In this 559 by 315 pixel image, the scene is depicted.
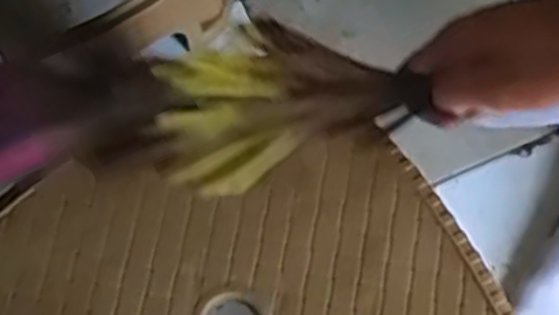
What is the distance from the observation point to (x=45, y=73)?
0.438 meters

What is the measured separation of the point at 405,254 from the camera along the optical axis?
18.79 inches

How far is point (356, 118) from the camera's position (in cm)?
49.3

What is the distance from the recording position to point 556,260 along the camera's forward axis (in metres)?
0.895

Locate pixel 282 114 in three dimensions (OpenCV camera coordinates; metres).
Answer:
(0.001, -0.024, 0.470)

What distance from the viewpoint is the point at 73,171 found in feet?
1.585

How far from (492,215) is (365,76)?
50.8 centimetres

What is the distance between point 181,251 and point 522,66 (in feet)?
0.669

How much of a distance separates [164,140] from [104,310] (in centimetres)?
9.6

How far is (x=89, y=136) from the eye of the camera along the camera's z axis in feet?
1.479

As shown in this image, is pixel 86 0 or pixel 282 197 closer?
pixel 282 197

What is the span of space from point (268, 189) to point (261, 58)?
79mm

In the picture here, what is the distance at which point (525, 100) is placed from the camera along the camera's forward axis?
446 millimetres

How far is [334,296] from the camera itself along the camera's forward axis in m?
0.470

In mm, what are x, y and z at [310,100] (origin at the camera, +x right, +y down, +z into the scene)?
(17, -31, 469)

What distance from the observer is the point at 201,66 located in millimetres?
438

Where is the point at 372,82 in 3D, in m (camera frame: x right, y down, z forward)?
(0.052, -0.042, 0.484)

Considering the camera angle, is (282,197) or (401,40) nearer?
(282,197)

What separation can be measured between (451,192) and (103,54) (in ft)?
1.312

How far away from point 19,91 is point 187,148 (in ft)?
0.306
